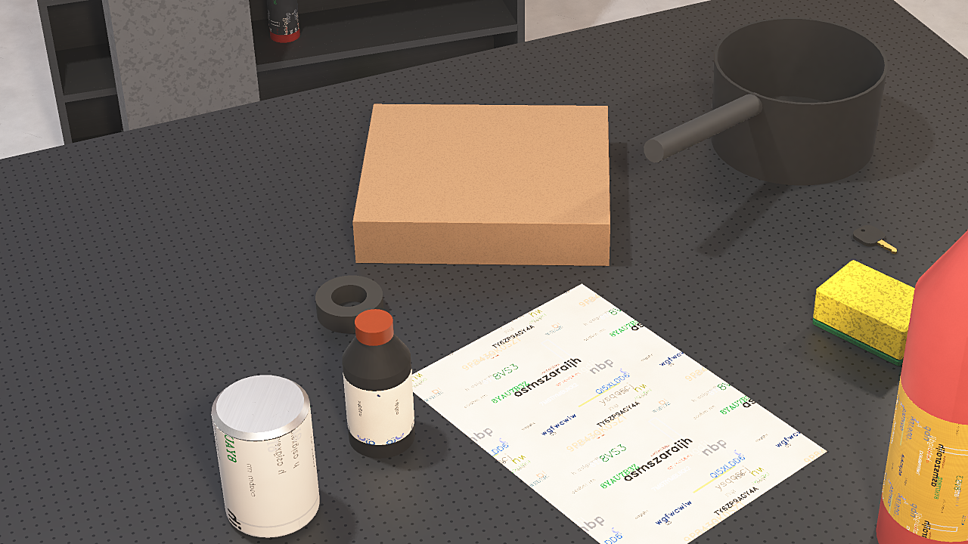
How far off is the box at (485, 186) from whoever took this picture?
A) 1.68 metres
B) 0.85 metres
A) 1.68 metres
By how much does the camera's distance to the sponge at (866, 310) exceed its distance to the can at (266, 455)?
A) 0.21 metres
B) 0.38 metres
A) 0.21 metres
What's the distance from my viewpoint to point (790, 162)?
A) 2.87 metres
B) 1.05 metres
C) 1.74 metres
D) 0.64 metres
C) 1.74 metres
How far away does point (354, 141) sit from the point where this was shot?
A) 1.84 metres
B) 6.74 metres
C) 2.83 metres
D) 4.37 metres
A) 1.84 metres
